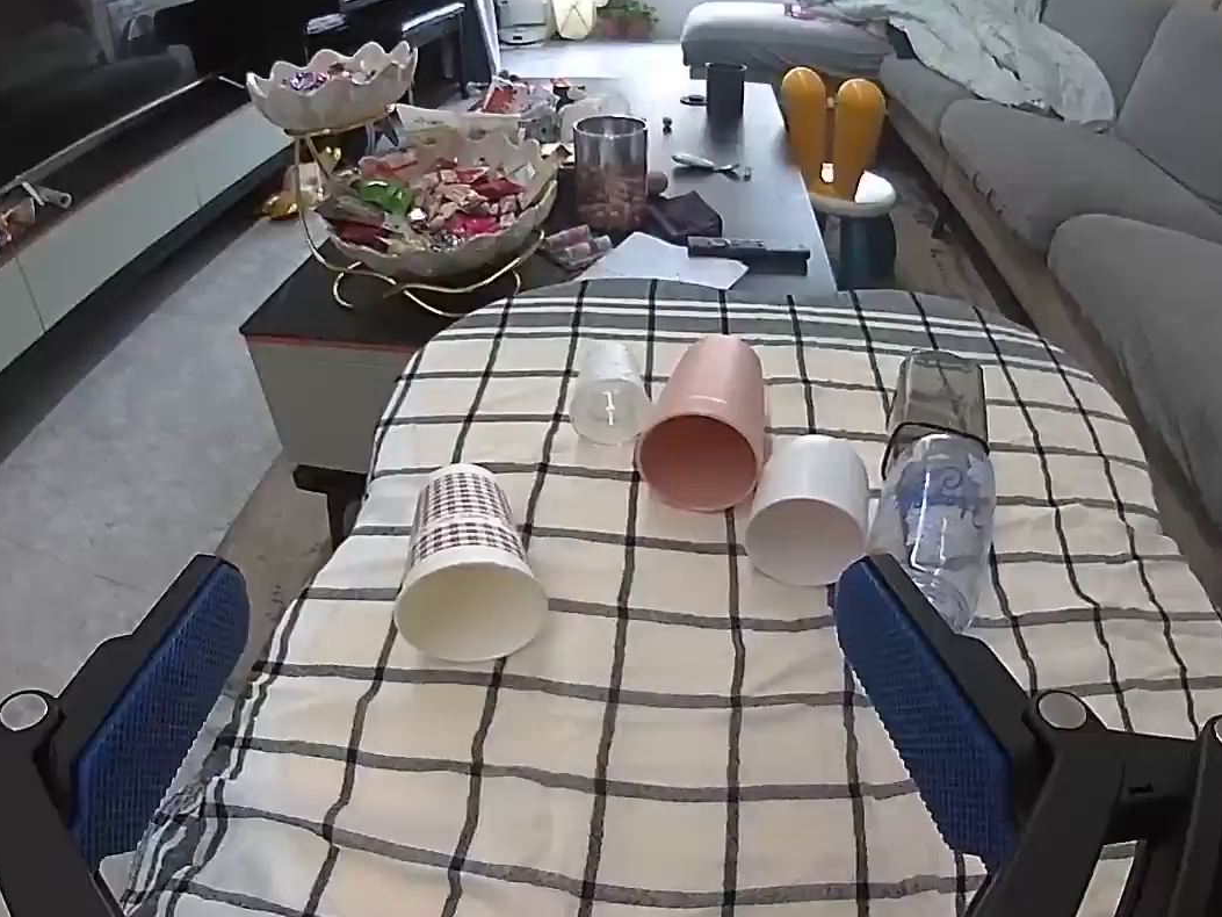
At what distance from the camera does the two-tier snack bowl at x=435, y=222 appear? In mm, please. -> 777 mm, roughly.
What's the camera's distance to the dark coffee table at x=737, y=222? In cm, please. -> Depth: 94.3 cm.
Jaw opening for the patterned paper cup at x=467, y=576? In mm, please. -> Something like 63 mm.
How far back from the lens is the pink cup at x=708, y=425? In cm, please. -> Approximately 40.4 cm.
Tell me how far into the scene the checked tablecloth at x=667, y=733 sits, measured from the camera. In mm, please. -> It's 301 mm away.
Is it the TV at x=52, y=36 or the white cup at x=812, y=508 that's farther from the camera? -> The TV.
